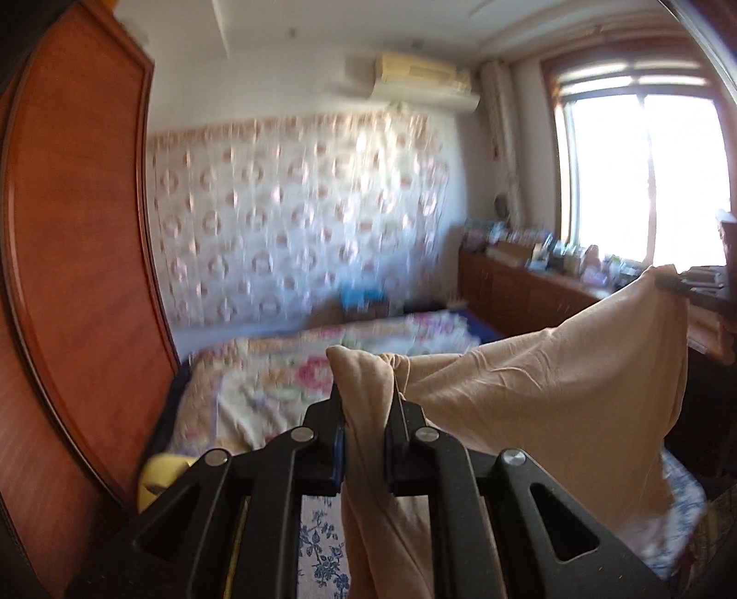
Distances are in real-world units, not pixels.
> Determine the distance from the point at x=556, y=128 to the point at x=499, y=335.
They're about 1.60 meters apart.
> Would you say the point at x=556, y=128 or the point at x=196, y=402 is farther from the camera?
The point at x=556, y=128, by depth.
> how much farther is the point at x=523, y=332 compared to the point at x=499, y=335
About 0.39 meters.
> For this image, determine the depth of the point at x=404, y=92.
Depth: 1.61 meters.
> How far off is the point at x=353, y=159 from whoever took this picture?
It's 1.84 meters away.
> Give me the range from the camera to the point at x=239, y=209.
That's 1.71 meters.
